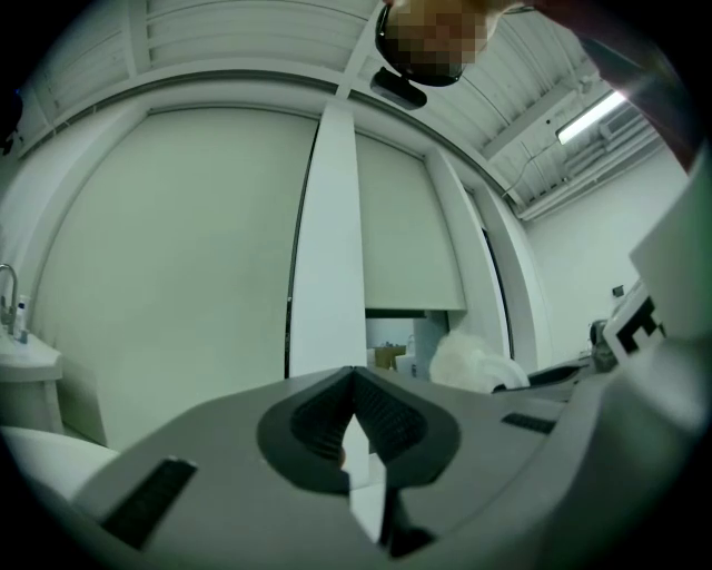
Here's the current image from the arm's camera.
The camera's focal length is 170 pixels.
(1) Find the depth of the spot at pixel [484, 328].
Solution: 0.890m
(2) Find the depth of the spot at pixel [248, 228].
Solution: 0.544m
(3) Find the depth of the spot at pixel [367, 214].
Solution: 0.821m
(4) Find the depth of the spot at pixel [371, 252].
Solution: 0.760m
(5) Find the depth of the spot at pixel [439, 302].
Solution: 0.868m
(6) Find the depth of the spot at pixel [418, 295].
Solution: 0.812m
